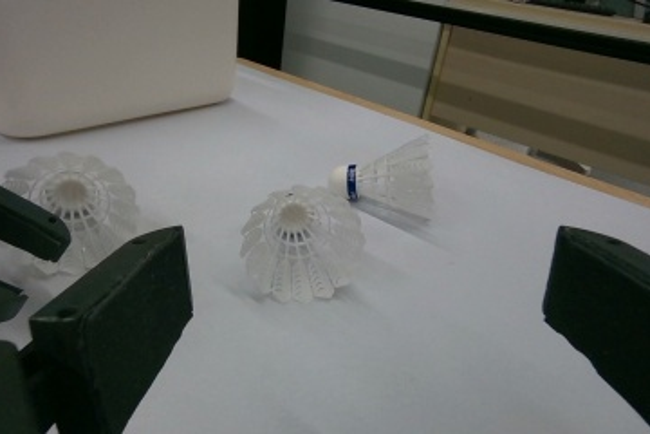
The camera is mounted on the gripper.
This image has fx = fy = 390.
Hey, how wide's the white plastic shuttlecock at (x=302, y=230)? Measure in cm. Roughly is fine. Digits only.

6

Which one is closer up, the white plastic shuttlecock at (x=302, y=230) or the white plastic bin at (x=65, y=66)?

white plastic shuttlecock

